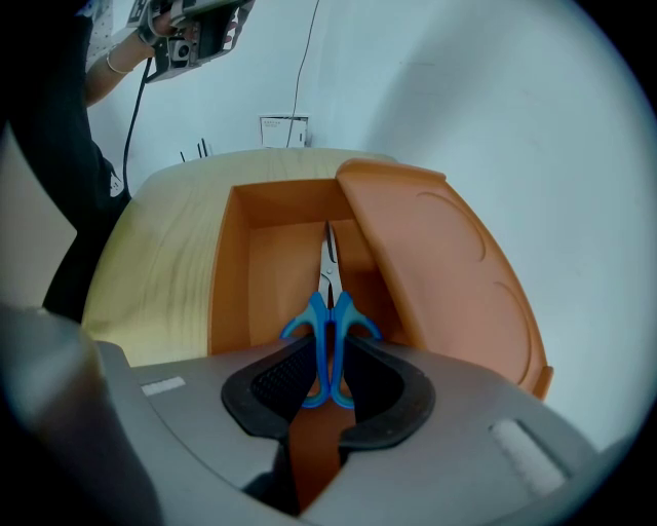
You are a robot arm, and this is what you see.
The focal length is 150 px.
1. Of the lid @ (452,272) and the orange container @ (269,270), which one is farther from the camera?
the orange container
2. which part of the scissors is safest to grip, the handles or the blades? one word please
handles
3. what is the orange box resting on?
the orange box is resting on a light wooden tabletop.
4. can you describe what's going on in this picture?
a gripper with black fingers is holding blue-handled scissors over an open orange box on a light wood table. a person in dark clothes is off to the left, with a hand on another device. the wall behind is plain and pale, with a cable running down it.
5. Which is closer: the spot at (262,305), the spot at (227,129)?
the spot at (262,305)
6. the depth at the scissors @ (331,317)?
10.7 centimeters
